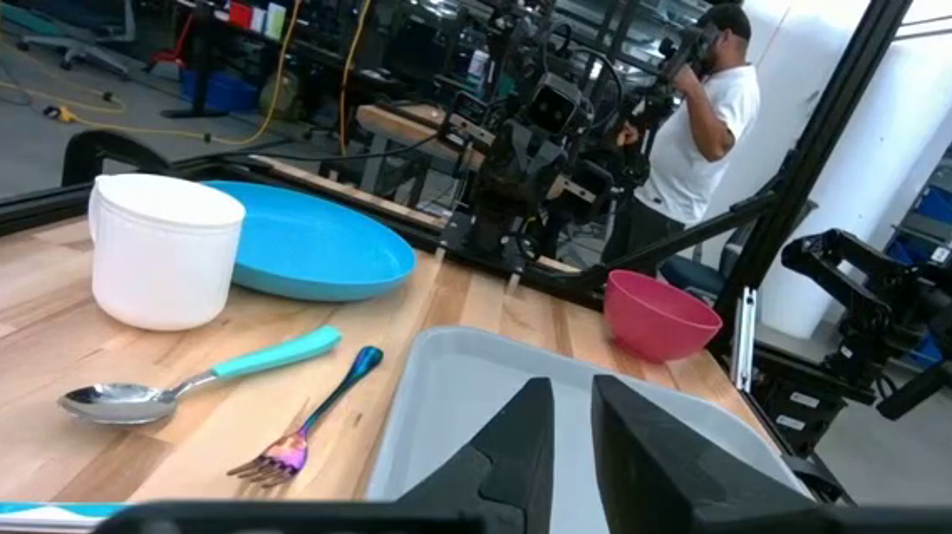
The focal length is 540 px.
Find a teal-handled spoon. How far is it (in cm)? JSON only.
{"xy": [109, 402], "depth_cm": 28.5}
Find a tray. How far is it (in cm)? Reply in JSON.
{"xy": [470, 367], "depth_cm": 49.2}
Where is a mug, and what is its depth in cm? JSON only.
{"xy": [165, 220], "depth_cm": 34.7}
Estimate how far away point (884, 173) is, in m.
3.727
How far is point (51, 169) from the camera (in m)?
2.400
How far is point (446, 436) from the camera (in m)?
0.393
